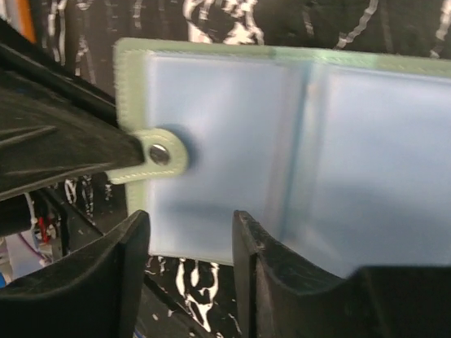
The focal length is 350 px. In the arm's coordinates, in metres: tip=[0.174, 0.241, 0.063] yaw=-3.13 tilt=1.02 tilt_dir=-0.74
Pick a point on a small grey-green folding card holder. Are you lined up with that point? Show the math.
Small grey-green folding card holder: at (380, 151)
Where the gripper would land, going straight down: (210, 210)
Gap right in the image ≈ 0.057 m
Gap up in the image ≈ 0.031 m
Image right, in the arm's axes = (cos(yaw), sin(yaw)) = (cos(-3.13), sin(-3.13)) = (-1.000, -0.012)
Image up, in the arm's axes = (-sin(yaw), cos(yaw)) = (0.012, -1.000)
Move = gap right * image right + gap up * image up = 0.057 * (-1.000, -0.012) + 0.031 * (0.012, -1.000) = (-0.057, -0.032) m
Goal = tip + move = (0.174, 0.241) + (-0.057, -0.032) = (0.117, 0.209) m
Length of the move = sqrt((-0.057)^2 + (-0.032)^2) = 0.065 m
Lined up (within 0.02 m)? 0.065 >= 0.02, so no
